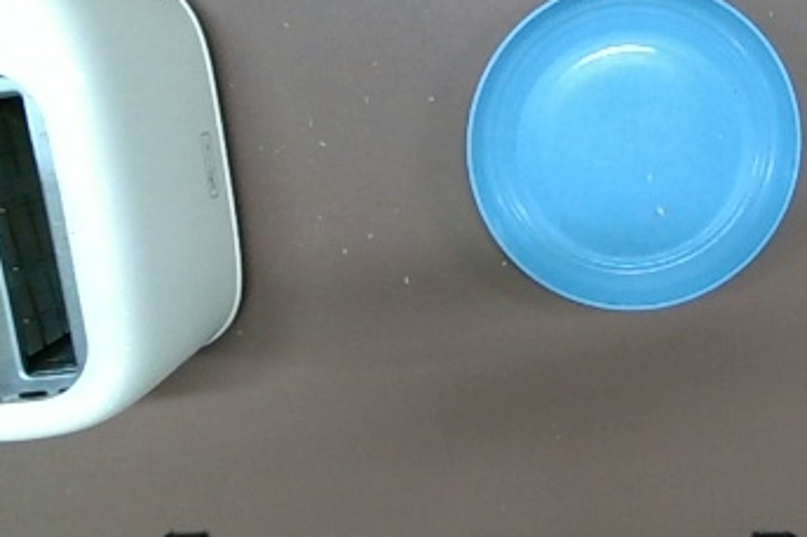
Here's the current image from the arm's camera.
closer: the toaster or the blue plate:
the toaster
width of the blue plate:
7.7 inches
straight-line distance the toaster at (57, 78) to the blue plate at (636, 116):
12.3 inches
